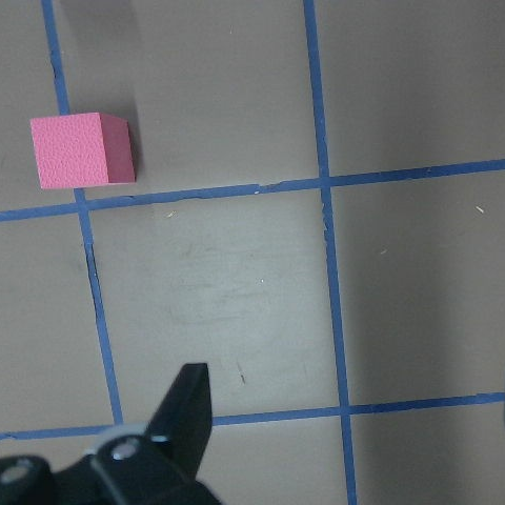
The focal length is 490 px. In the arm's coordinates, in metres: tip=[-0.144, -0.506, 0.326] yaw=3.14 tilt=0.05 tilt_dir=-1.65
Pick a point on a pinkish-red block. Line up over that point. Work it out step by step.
Pinkish-red block: pixel (81, 149)
Where the gripper would land: (340, 239)
Gap right in the image ≈ -0.217 m
Gap up in the image ≈ 0.088 m
Image right, in the arm's axes = (cos(yaw), sin(yaw)) = (cos(3.14), sin(3.14)) = (-1.000, 0.002)
Image up, in the arm's axes = (-sin(yaw), cos(yaw)) = (-0.002, -1.000)
Move = gap right × image right + gap up × image up = -0.217 × (-1.000, 0.002) + 0.088 × (-0.002, -1.000) = (0.217, -0.088) m
Target = tip + move = (-0.144, -0.506) + (0.217, -0.088) = (0.073, -0.594) m
Distance to move = √(0.217² + (-0.088)²) = 0.234 m
Lined up already (within 0.02 m)? 0.234 ≥ 0.02, so no
